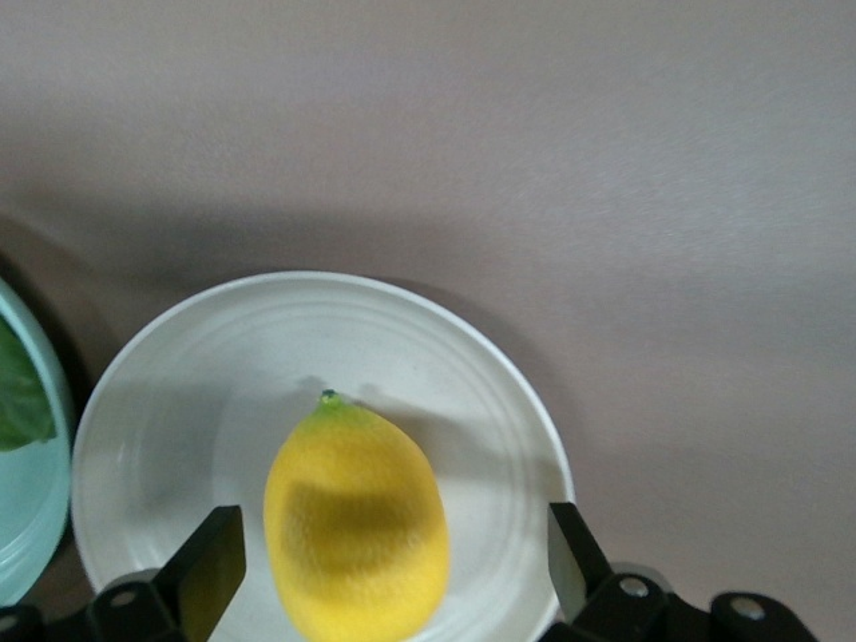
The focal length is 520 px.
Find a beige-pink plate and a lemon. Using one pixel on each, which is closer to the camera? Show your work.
Beige-pink plate: pixel (455, 361), depth ≈ 19.9 cm
Lemon: pixel (356, 528), depth ≈ 15.5 cm
Depths: 15.5 < 19.9
Closer: lemon
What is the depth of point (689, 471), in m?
0.215
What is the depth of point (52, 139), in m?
0.208
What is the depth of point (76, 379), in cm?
22.5
